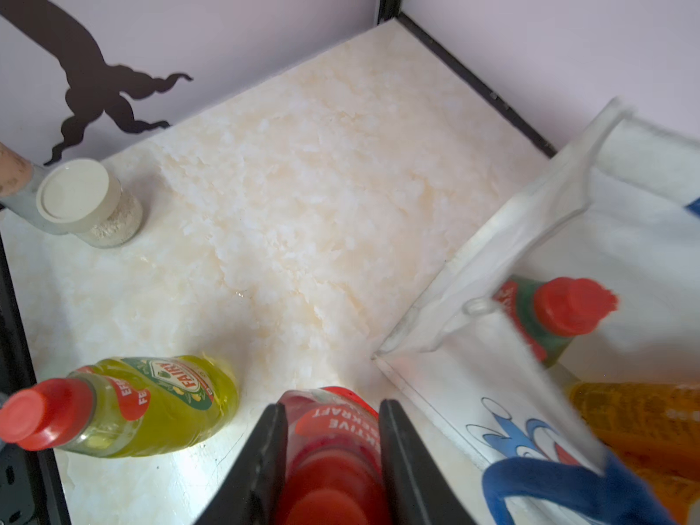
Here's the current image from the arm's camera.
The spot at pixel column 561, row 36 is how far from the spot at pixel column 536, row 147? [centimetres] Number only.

13.2

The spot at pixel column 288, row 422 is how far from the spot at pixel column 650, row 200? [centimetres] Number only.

23.7

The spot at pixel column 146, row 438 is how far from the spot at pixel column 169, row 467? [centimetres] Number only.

15.6

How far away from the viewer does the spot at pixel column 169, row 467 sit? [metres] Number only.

0.294

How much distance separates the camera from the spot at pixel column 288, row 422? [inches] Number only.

3.9

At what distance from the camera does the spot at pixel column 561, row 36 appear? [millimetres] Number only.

405

